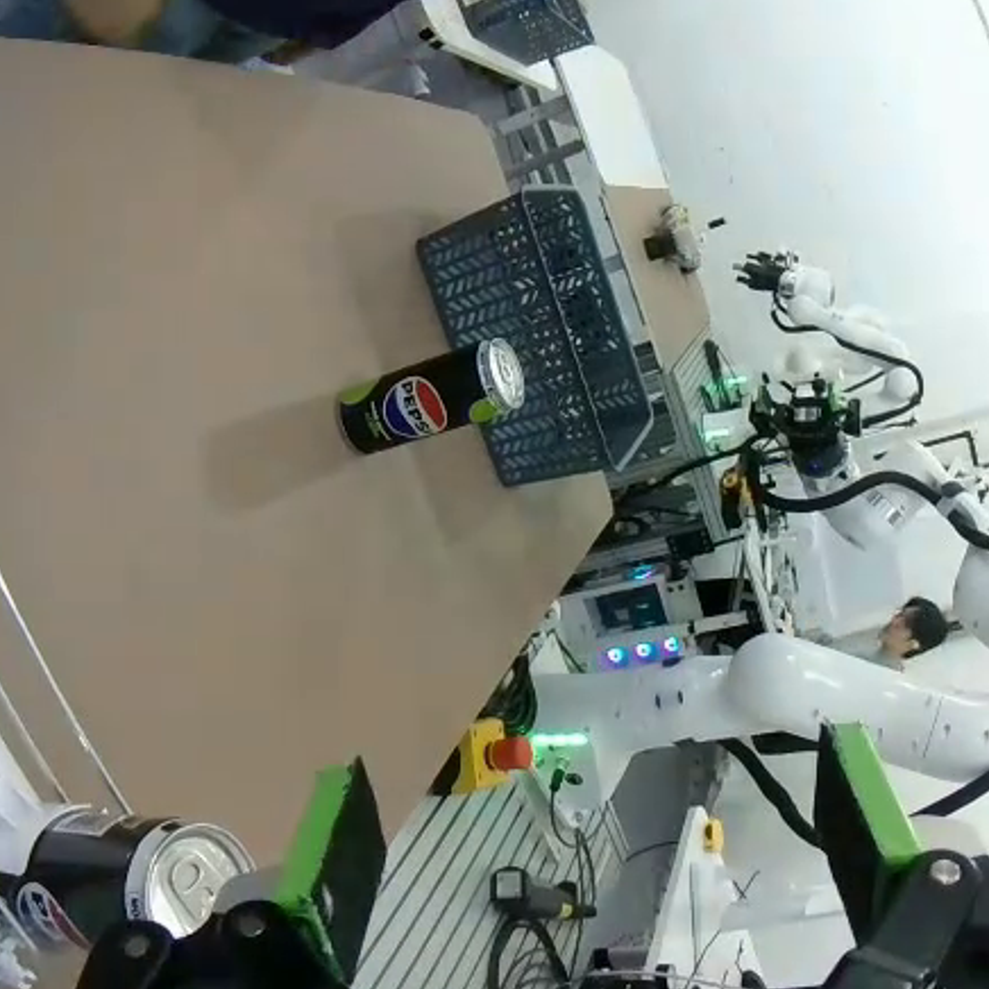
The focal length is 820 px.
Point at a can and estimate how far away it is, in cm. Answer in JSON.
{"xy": [472, 384], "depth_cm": 58.0}
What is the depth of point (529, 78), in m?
1.353
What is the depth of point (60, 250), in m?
0.383
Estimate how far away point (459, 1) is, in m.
1.063
